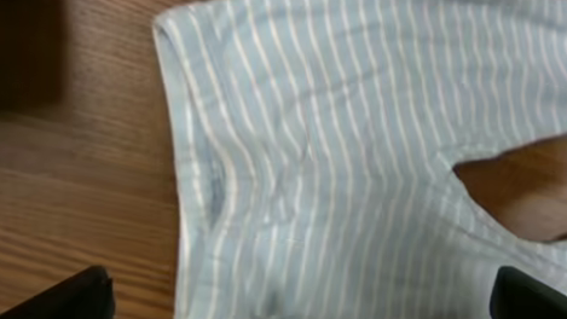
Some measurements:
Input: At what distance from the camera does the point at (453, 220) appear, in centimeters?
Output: approximately 23.8 centimeters
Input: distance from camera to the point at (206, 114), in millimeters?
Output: approximately 208 millimeters
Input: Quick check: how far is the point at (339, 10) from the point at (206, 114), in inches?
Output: approximately 3.7 inches
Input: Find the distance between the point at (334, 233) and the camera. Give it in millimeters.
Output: approximately 226 millimeters
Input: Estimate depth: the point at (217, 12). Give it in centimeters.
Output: approximately 20.5 centimeters
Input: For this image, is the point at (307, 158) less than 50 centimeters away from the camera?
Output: yes
